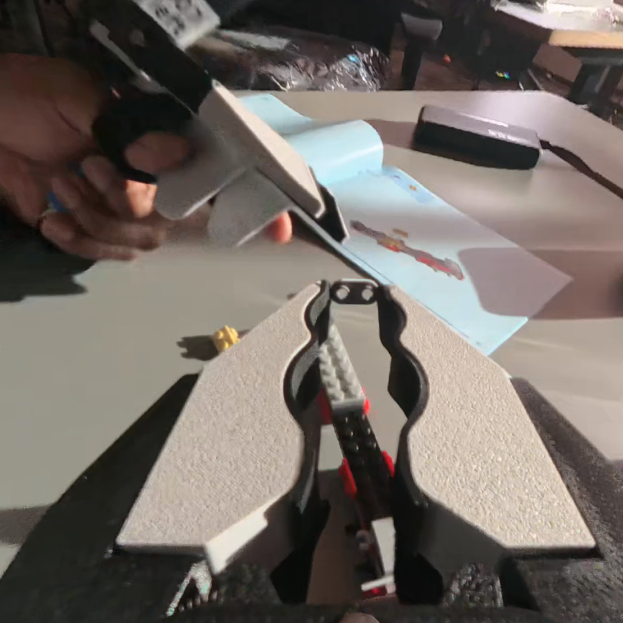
- Say the depth of the long partly built model at pixel (349, 382). A rough figure will do. Spell it out.
- twenty-one centimetres
- In this picture, how far from the camera is the spot at pixel (512, 85)? A rough figure will do. Spell it out.
- two hundred seventy-one centimetres
- I need to know: is the spot at pixel (99, 259) nearer the camera than the spot at pixel (396, 43) is?
- yep
